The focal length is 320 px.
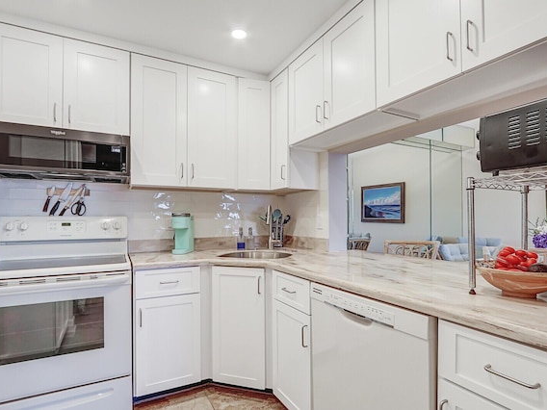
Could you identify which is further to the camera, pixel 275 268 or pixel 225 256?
pixel 225 256

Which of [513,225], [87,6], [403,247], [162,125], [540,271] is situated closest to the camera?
[540,271]

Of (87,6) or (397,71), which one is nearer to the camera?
(397,71)

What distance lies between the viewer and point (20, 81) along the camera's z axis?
194 centimetres

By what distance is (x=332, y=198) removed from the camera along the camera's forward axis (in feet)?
8.39

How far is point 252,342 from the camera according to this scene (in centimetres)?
205

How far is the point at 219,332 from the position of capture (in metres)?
2.11

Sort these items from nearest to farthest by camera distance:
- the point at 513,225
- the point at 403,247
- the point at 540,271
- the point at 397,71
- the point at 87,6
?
the point at 540,271 → the point at 397,71 → the point at 87,6 → the point at 403,247 → the point at 513,225

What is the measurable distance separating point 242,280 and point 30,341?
3.87 feet

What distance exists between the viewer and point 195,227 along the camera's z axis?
8.85 feet

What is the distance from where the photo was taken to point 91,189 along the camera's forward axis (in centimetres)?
233

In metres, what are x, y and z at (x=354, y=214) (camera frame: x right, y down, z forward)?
(1.44, 0.16, 5.62)

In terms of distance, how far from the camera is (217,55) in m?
2.42

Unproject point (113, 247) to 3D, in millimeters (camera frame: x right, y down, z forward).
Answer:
(-1193, 318, 2321)

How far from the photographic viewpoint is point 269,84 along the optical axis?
2728mm

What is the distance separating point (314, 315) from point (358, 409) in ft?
1.43

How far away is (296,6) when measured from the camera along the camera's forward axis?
1855mm

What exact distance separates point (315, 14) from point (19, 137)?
1.92 m

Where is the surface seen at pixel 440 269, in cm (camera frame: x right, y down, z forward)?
(85, 33, 163)

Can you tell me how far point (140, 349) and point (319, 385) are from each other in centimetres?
110

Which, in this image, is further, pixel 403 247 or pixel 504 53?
pixel 403 247

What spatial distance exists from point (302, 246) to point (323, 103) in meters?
1.26

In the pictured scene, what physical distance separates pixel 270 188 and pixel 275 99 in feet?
2.44
